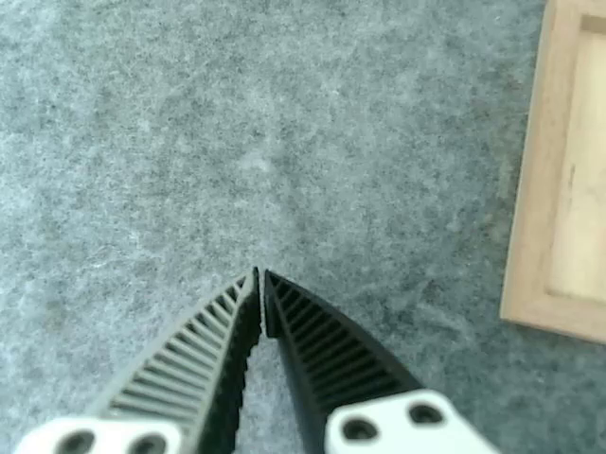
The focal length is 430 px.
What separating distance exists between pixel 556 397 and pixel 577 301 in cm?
3.1

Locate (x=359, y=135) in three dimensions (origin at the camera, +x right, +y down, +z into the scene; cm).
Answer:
(2.1, -3.4, 15.7)

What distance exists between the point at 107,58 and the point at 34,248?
79mm

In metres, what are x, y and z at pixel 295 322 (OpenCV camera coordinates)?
(-0.001, 0.023, 0.104)

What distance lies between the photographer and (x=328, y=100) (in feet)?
0.527

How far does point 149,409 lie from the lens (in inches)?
3.21

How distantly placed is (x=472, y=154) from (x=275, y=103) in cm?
7.5

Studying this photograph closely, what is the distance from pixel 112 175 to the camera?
16.0 centimetres

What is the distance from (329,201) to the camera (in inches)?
6.01

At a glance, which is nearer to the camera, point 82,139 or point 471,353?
point 471,353

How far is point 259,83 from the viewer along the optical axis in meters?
0.164

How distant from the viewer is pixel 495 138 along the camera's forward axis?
0.504ft

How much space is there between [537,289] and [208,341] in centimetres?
10.1

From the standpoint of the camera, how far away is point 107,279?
152mm

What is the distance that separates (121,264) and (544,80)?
16.1 centimetres

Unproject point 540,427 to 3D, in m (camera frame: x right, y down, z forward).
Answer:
(0.074, 0.062, 0.133)

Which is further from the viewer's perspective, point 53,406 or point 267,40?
point 267,40

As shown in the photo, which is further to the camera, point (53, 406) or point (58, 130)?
point (58, 130)

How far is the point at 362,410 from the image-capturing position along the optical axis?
7.4 cm

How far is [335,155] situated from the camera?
156mm

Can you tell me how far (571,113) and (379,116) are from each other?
0.067m
